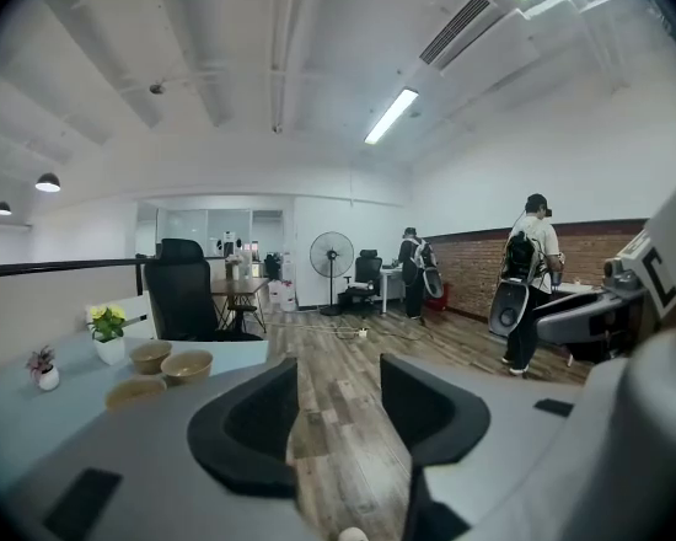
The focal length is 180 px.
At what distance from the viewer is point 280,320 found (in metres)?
2.81

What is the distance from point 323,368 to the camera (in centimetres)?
159.8

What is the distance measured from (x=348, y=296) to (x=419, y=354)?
1.81 m

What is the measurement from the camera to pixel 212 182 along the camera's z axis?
8.827 ft

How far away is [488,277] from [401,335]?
169.0cm

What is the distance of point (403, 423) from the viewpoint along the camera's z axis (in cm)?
8.1

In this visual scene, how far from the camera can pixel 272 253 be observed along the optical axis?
4.60 metres

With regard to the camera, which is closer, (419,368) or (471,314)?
(419,368)

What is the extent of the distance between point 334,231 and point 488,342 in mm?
2966

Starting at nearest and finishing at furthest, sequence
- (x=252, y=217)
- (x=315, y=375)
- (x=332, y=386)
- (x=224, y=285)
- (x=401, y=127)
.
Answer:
(x=332, y=386) < (x=315, y=375) < (x=224, y=285) < (x=401, y=127) < (x=252, y=217)

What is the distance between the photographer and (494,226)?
83.65 inches

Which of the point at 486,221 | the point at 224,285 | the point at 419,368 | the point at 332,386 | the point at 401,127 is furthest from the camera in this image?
the point at 401,127

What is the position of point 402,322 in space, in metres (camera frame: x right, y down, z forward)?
(0.998, 0.816, 2.746)

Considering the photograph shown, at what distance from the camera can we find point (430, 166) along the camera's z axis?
307.0 cm

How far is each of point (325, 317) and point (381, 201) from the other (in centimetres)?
249.3

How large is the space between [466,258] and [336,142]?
3254mm

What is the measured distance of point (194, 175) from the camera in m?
2.57

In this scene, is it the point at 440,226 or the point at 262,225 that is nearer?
the point at 440,226

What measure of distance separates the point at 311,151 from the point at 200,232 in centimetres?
339.3

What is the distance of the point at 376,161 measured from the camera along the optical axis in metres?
3.43

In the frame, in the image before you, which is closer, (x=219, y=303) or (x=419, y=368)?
(x=419, y=368)

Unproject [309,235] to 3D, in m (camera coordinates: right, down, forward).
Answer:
(-0.526, -0.638, 3.311)

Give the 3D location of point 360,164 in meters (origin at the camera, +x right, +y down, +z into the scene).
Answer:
(0.454, -2.119, 3.353)
